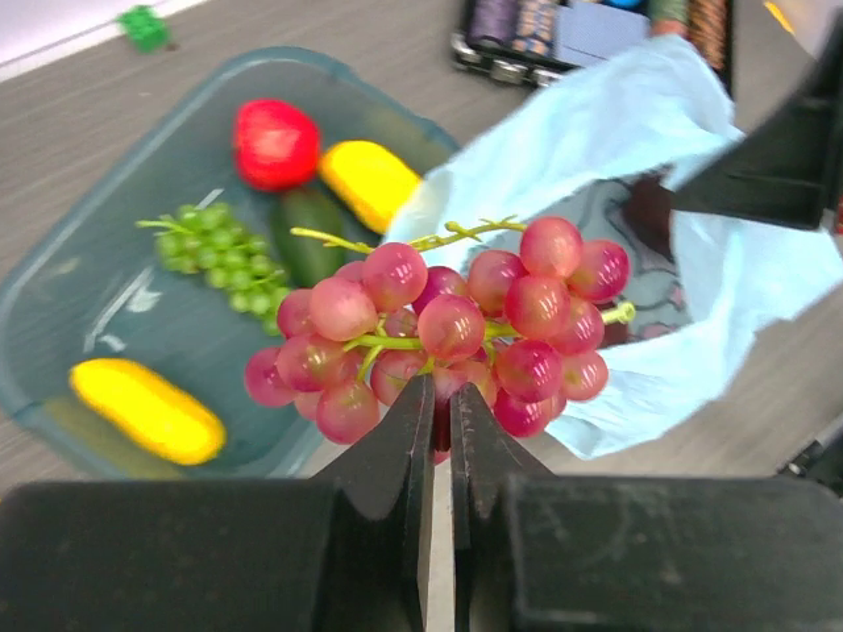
**Question:** Identify the red apple and give its position relative to the camera as x, y, z in cm, using the axes x right, y down, z forward.
**Answer:** -14.3, -14.9, 46.9

